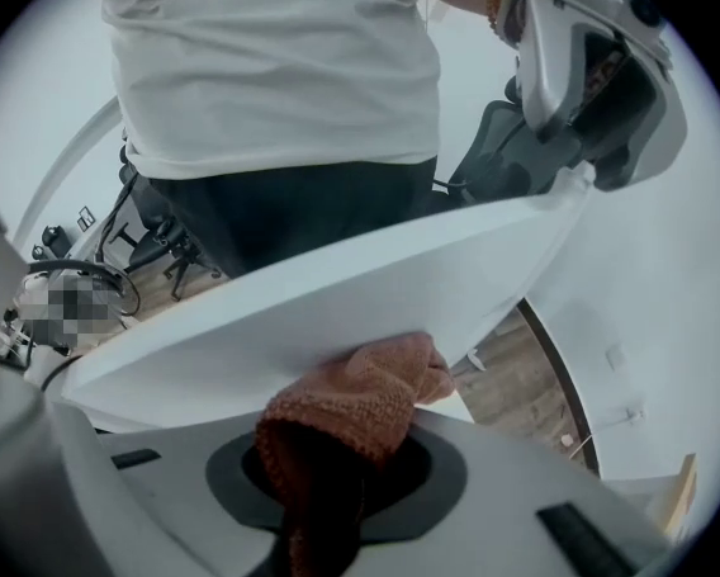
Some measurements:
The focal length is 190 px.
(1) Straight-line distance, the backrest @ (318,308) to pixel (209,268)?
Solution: ~1.585 m.
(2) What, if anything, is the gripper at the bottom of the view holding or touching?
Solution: A reddish-brown textured cloth.
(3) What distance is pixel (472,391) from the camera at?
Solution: ~0.717 m.
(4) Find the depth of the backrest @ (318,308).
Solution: ~0.052 m.
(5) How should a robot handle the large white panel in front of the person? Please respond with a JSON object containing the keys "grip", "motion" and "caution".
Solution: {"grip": "Hold it gently but securely by the edge", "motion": "Move it slowly and steadily", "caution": "Avoid scratching the surface or bumping the person standing beside it"}
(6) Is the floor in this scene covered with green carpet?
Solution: No, it is not.
